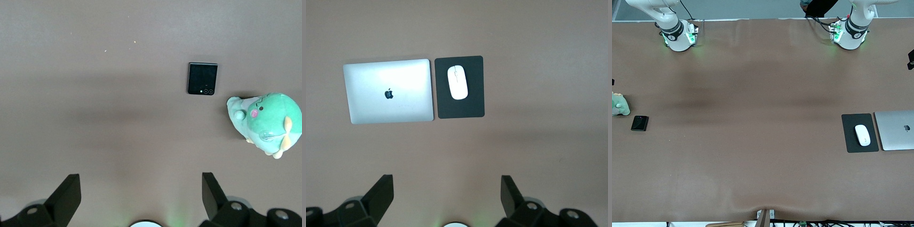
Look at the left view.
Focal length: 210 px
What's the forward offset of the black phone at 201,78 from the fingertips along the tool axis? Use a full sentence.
Ignoring sideways offset, the black phone at 201,78 is ahead of the fingertips along the gripper's axis by 383 mm.

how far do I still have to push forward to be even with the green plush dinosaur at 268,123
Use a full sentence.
The forward offset of the green plush dinosaur at 268,123 from the gripper's fingertips along the approach axis is 230 mm.

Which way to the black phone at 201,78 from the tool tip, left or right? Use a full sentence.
Relative to my fingers, the black phone at 201,78 is on my right.

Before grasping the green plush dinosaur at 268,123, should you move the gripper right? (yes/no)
yes

